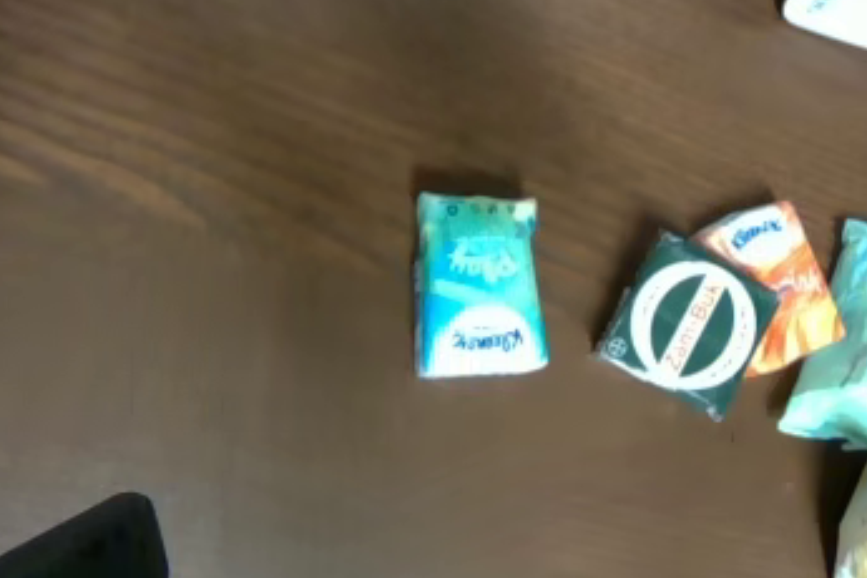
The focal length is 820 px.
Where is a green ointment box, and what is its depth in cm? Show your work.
Position in the image: (682, 338)
Endpoints: (626, 289), (750, 355)
Span in pixels = √((750 − 626)² + (355 − 289)²) = 140 px
Physical span ≈ 6.1 cm
Distance from the camera = focal length × physical span / span in pixels = 820 × 6.1 / 140 = 35.7 cm
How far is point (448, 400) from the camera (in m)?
0.348
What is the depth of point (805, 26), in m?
0.459
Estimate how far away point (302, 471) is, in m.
0.322
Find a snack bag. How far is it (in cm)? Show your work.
Position in the image: (760, 239)
Endpoints: (741, 211), (798, 358)
Span in pixels = √((798 − 741)² + (358 − 211)²) = 158 px
Physical span ≈ 7.4 cm
Distance from the camera = focal length × physical span / span in pixels = 820 × 7.4 / 158 = 38.4 cm
